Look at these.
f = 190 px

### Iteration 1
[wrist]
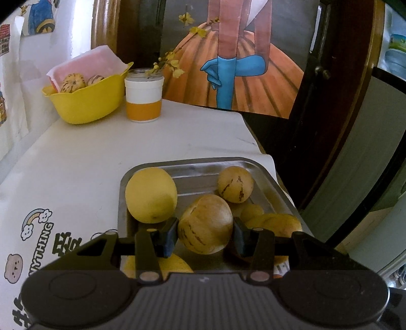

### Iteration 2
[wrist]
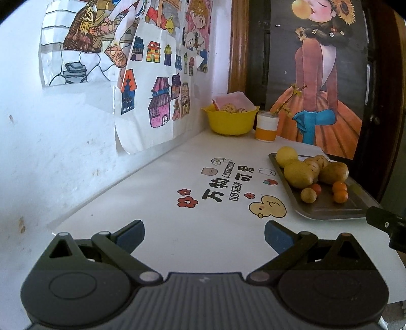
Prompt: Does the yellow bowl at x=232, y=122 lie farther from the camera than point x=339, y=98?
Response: No.

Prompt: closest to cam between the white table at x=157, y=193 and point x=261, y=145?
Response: That would be the white table at x=157, y=193.

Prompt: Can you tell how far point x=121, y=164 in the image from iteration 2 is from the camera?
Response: 31.6 cm, roughly.

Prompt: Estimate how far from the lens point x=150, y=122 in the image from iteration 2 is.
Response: Roughly 36.9 cm.

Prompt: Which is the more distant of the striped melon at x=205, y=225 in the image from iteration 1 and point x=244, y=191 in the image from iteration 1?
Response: Point x=244, y=191 in the image from iteration 1 is the farther one.

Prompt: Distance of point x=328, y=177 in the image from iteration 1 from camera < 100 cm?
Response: Yes.

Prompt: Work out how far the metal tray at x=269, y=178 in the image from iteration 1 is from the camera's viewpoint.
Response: Depth: 25.9 cm.

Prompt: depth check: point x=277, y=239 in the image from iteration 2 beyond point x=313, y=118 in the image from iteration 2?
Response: No.

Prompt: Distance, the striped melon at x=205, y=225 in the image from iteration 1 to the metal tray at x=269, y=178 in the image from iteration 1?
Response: I get 16.2 cm.

